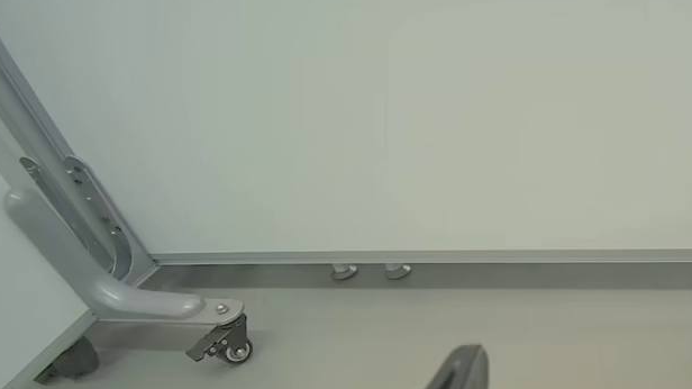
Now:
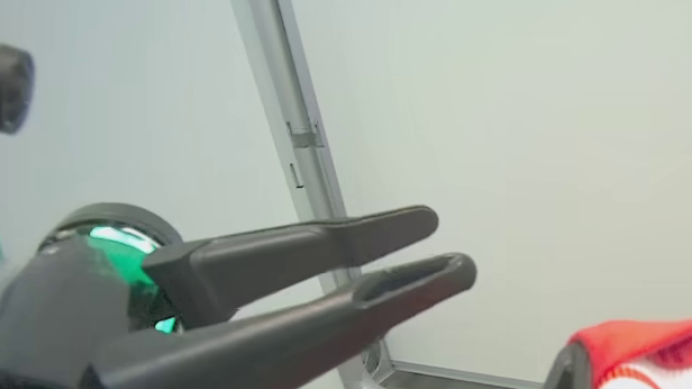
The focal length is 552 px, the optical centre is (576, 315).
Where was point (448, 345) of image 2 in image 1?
[219, 224]
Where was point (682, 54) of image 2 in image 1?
out of view
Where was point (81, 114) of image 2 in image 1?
out of view
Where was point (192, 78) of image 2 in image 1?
out of view
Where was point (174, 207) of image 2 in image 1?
out of view
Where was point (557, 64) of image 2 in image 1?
out of view
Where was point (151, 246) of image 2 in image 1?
out of view
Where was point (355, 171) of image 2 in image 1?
out of view
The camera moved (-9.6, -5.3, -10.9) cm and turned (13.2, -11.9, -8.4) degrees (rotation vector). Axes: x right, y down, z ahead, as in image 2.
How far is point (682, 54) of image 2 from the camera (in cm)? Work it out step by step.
Match in image 1: out of view, so can't triangulate
Estimated depth ~ 61.3 cm
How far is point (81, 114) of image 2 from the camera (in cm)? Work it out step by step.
Match in image 1: out of view, so can't triangulate
Estimated depth ~ 52.4 cm
